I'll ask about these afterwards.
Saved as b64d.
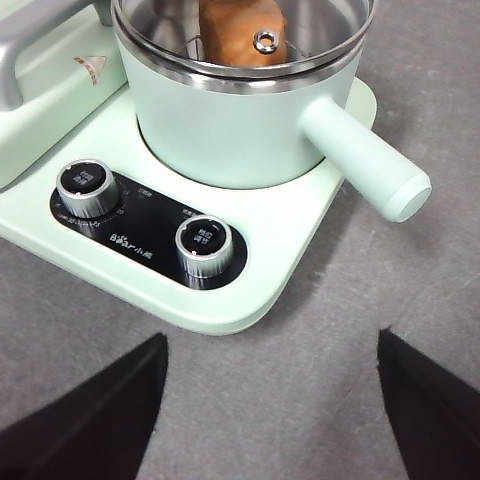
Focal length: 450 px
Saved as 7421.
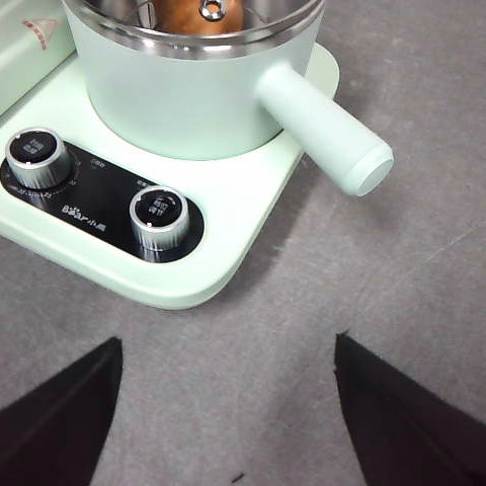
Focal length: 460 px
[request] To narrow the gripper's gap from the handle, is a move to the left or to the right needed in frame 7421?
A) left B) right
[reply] B
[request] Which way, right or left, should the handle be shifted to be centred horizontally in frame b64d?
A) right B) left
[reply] B
